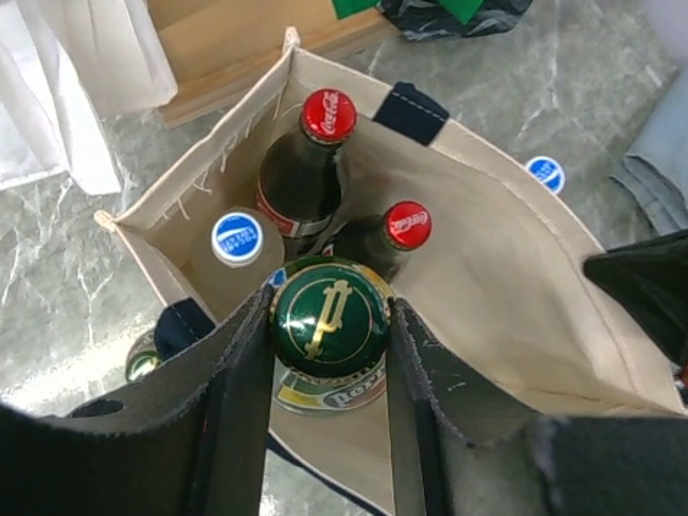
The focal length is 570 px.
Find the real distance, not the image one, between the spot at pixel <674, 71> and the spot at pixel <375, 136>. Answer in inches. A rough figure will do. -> Approximately 21 inches.
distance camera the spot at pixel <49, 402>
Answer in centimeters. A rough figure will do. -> Approximately 49 centimeters.
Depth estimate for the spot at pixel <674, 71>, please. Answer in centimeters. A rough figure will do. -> Approximately 67 centimeters.
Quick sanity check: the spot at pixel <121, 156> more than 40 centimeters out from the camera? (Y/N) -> Y.
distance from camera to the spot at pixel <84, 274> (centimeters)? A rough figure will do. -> Approximately 51 centimeters.
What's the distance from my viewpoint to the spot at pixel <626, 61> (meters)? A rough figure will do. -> Approximately 0.66 meters.
